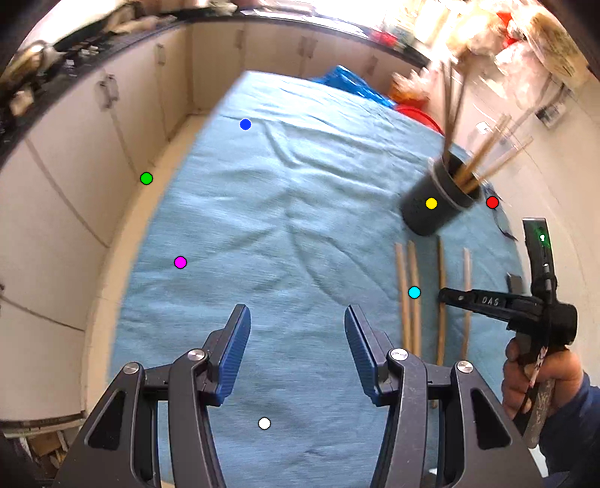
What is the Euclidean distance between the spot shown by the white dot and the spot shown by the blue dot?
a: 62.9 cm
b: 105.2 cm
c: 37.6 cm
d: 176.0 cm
c
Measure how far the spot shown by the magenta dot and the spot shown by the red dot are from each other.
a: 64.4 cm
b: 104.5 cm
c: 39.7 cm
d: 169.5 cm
a
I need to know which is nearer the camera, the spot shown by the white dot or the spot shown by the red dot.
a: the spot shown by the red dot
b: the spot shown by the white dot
b
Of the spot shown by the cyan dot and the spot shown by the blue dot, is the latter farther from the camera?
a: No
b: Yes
b
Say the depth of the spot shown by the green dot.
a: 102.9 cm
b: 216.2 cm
a
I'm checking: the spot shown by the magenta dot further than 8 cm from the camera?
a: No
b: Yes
b
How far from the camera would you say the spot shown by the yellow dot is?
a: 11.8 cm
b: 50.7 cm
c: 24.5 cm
c
